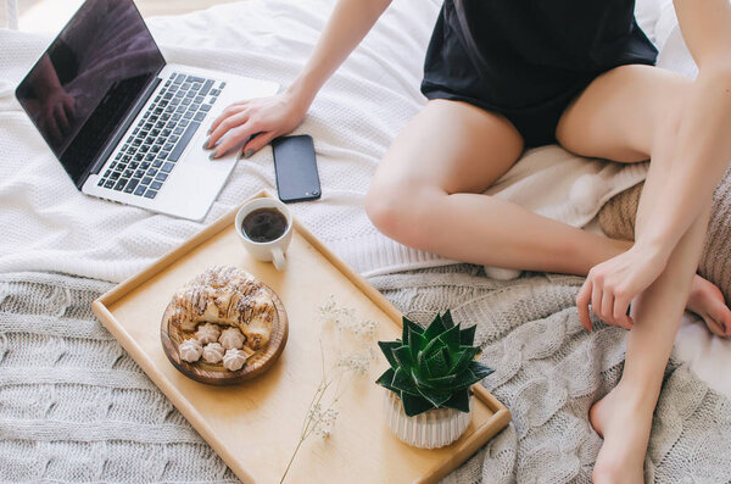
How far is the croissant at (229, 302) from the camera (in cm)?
86.3
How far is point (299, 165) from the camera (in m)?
1.193
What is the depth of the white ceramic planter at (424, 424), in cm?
79.2
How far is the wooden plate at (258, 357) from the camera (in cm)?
86.2
